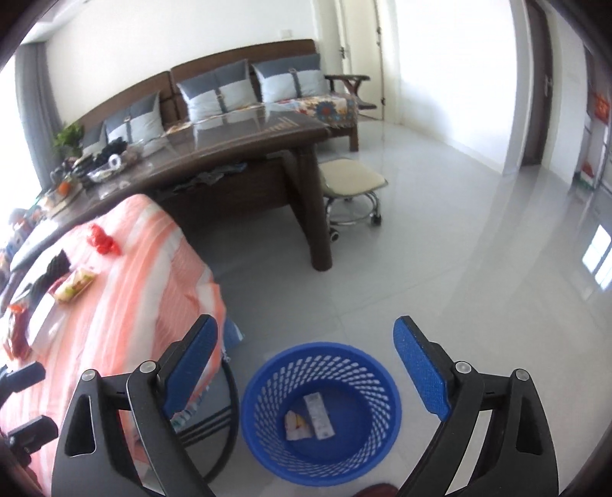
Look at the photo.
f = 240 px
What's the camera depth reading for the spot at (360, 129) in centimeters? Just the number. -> 214
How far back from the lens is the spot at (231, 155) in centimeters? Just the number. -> 49
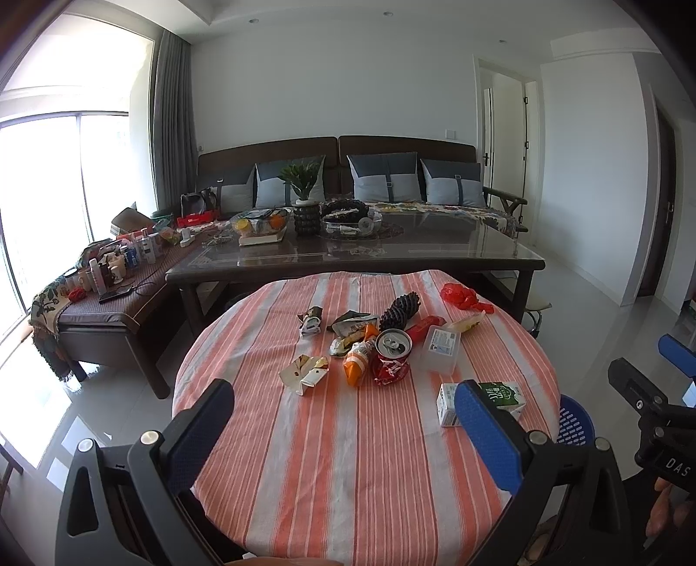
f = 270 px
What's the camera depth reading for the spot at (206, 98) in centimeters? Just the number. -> 171
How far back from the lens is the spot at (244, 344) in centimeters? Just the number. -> 46
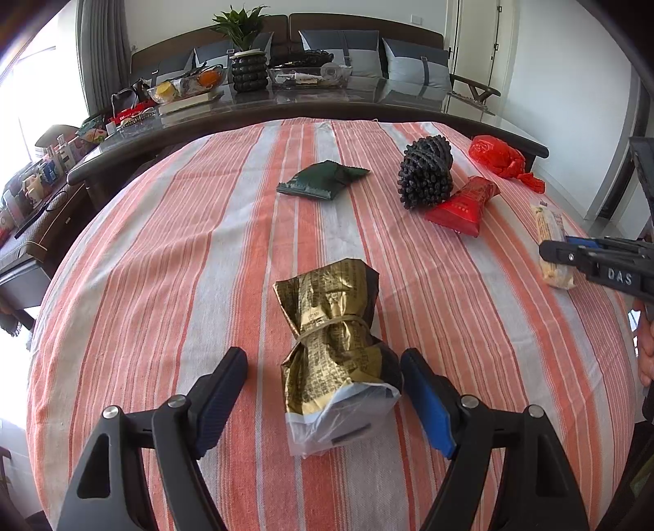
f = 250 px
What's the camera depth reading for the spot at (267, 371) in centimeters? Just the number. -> 12
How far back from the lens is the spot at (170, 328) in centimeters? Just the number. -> 13
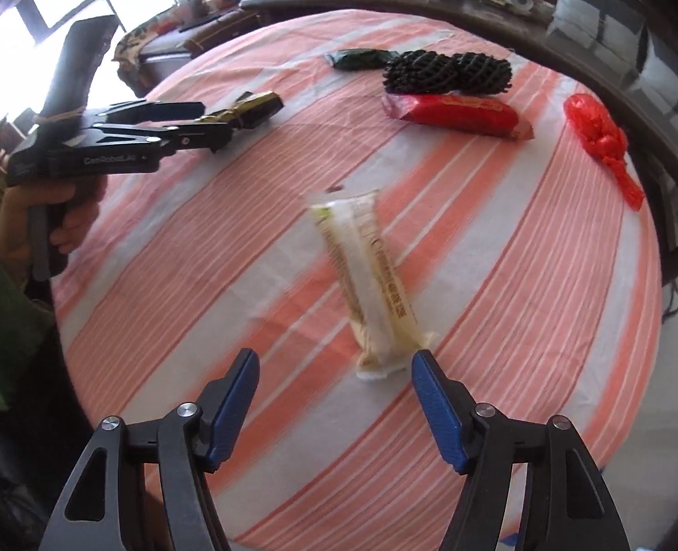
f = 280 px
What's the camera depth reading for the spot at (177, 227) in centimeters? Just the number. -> 18
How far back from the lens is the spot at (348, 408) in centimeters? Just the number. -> 12
